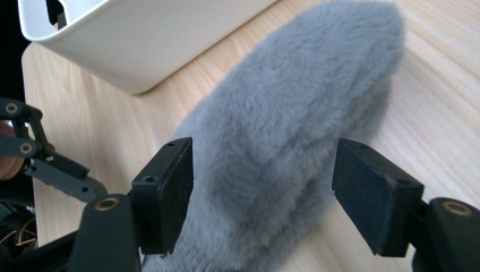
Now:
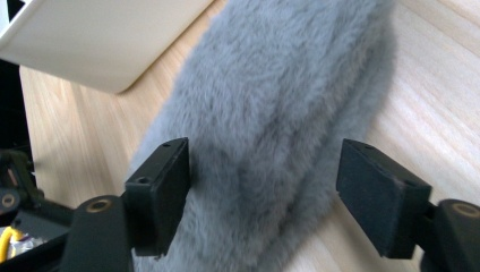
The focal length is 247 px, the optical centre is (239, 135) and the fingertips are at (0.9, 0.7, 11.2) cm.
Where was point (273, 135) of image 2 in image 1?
[292, 147]
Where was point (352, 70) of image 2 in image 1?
[361, 109]
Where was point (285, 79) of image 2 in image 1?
[313, 106]
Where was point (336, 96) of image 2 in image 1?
[345, 126]
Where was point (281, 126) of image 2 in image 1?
[301, 140]
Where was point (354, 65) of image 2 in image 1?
[363, 105]
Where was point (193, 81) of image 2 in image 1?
[237, 89]
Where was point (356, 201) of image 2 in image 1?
[351, 200]
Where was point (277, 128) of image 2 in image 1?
[298, 142]
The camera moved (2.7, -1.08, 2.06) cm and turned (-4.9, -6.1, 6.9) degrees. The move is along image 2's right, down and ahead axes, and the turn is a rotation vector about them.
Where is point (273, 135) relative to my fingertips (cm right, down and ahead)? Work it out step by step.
In image 1: (292, 147)
Lens distortion: small
With the camera's turn undone = (292, 147) rotated by (4.9, 6.1, -6.9) degrees = (320, 118)
Parallax in x = 320 − 273 = 47 px
Pixels from centre = 320 − 239 = 81 px
Depth = (focal length × move right − pixels from centre × move ahead) ÷ parallax = (247 × 2.7 − 81 × 2.06) ÷ 47 = (666.9 − 166.86) ÷ 47 = 500.04 ÷ 47 = 10.6 cm
Right of the camera = (x − centre x) × depth ÷ focal length = (273 − 239) × 10.6 ÷ 247 = 1.5 cm
Down from the camera = (y − centre y) × depth ÷ focal length = (135 − 135) × 10.6 ÷ 247 = 0.0 cm
From the fingertips = (right, down, depth) − fingertips = (1.5, 0.0, 10.6) − (0.9, 0.7, 11.2) = (0.6, -0.7, -0.6) cm
If I closed now, would that point be between the fingertips? yes
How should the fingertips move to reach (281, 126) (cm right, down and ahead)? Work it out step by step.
In image 1: (301, 140)
Lens distortion: small
With the camera's turn undone = (301, 140) rotated by (4.9, 6.1, -6.9) degrees = (329, 109)
Parallax in x = 329 − 281 = 48 px
Pixels from centre = 329 − 239 = 90 px
Depth = (focal length × move right − pixels from centre × move ahead) ÷ parallax = (247 × 2.7 − 90 × 2.06) ÷ 48 = (666.9 − 185.4) ÷ 48 = 481.5 ÷ 48 = 10.0 cm
Right of the camera = (x − centre x) × depth ÷ focal length = (281 − 239) × 10.0 ÷ 247 = 1.7 cm
Down from the camera = (y − centre y) × depth ÷ focal length = (126 − 135) × 10.0 ÷ 247 = -0.4 cm
From the fingertips = (right, down, depth) − fingertips = (1.7, -0.4, 10.0) − (0.9, 0.7, 11.2) = (0.8, -1.1, -1.2) cm
If I closed now, would that point be between the fingertips? maybe
